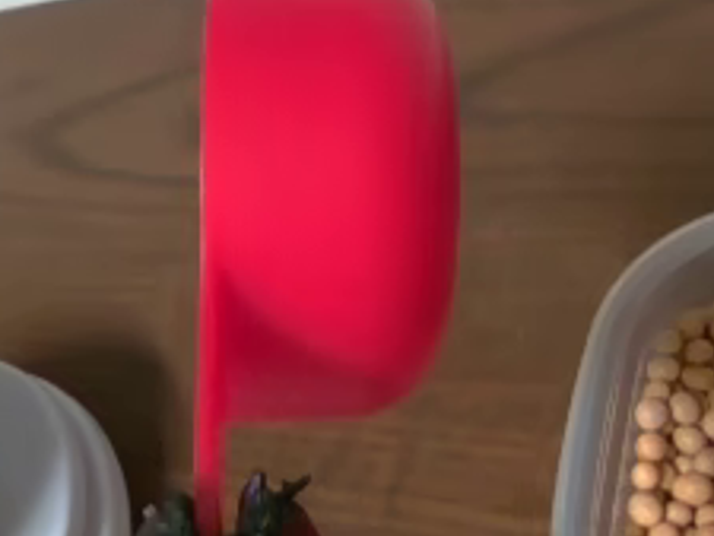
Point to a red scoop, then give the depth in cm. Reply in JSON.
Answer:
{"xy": [325, 182], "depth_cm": 9.6}

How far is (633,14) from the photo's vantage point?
0.382m

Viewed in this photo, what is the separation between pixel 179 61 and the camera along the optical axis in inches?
18.34

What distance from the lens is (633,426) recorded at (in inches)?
8.74

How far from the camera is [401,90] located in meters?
0.101

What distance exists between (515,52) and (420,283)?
306 millimetres

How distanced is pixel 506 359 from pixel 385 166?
224mm

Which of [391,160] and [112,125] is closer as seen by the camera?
[391,160]

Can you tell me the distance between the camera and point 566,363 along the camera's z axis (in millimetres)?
308

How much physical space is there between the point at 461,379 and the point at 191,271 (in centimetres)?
11.8

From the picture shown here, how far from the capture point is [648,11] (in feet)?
1.247

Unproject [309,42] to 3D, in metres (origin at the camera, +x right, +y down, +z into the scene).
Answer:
(-0.005, -0.022, 0.099)

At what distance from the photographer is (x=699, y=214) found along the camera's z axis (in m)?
0.323

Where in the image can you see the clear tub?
[607,407]

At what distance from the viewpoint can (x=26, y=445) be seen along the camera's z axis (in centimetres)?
30.7

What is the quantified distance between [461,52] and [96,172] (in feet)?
0.533

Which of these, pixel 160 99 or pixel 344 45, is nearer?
pixel 344 45

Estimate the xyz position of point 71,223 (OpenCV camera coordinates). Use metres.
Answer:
(-0.121, -0.019, 0.425)
